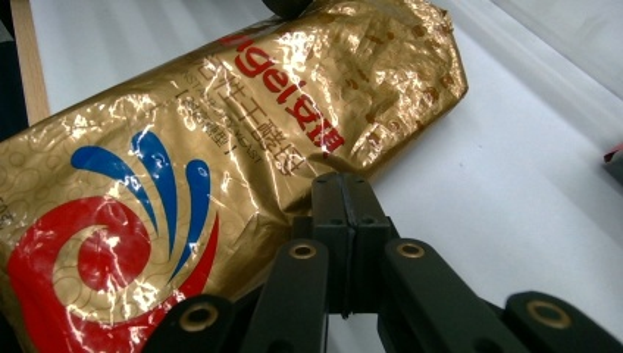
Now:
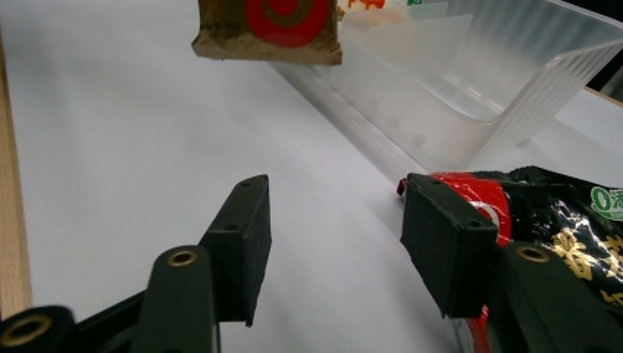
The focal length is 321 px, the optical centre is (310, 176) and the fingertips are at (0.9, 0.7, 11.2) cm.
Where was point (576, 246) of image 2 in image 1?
out of view
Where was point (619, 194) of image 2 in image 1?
out of view
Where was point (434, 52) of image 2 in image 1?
out of view
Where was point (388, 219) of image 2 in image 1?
[581, 195]
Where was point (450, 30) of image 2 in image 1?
out of view
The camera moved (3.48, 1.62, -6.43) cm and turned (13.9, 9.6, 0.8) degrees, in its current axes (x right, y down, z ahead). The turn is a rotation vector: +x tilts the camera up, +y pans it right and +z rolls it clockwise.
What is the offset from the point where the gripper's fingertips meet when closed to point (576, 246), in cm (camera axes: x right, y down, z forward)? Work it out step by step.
Match in image 1: out of view, so can't triangulate
Depth ≈ 16.2 cm
Right of the camera ≈ 13.6 cm
Down from the camera ≈ 3.6 cm
From the fingertips = (right, down, depth) - fingertips = (13.6, 3.6, 16.2) - (0.9, 0.7, 11.2) = (12.7, 2.9, 5.0) cm
Between the fingers? no
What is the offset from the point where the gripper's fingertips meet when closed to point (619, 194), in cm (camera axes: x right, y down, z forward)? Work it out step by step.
Match in image 1: out of view, so can't triangulate
Depth ≈ 18.5 cm
Right of the camera ≈ 18.0 cm
Down from the camera ≈ 1.1 cm
From the fingertips = (right, down, depth) - fingertips = (18.0, 1.1, 18.5) - (0.9, 0.7, 11.2) = (17.1, 0.4, 7.3) cm
Between the fingers? no
